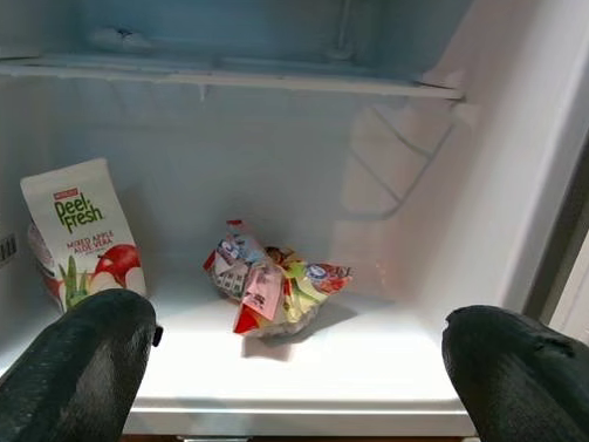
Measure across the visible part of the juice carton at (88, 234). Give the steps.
Actual size: about 7.2 cm
Opposite edges: (34, 249), (128, 224)
Size in the image = sqrt((128 - 34)^2 + (249 - 224)^2) = 97 px
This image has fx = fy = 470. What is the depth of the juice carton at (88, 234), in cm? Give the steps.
Distance = focal length * actual size / size in the image = 470 * 7.2 / 97 = 34.9 cm
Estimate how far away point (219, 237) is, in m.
0.466
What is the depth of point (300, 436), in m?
0.334
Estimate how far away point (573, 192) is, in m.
0.250
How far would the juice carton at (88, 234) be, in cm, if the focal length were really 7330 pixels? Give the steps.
Distance = focal length * actual size / size in the image = 7330 * 7.2 / 97 = 544.1 cm
